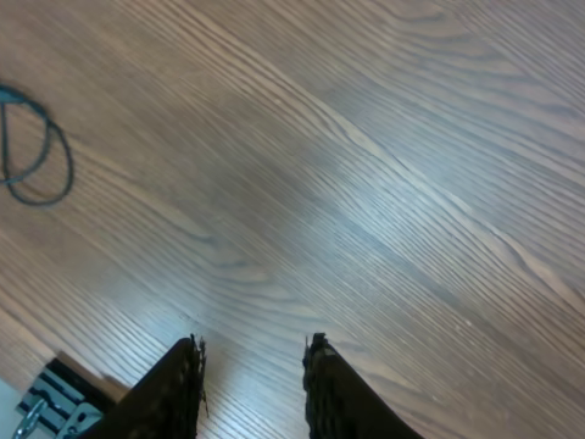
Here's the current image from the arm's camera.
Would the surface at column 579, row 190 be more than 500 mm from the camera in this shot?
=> No.
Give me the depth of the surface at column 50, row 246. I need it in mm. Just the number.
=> 378
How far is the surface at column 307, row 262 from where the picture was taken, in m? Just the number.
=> 0.379
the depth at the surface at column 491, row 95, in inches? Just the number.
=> 14.3
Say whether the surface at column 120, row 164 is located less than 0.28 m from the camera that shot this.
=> No.
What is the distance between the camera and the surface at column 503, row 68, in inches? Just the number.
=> 14.2
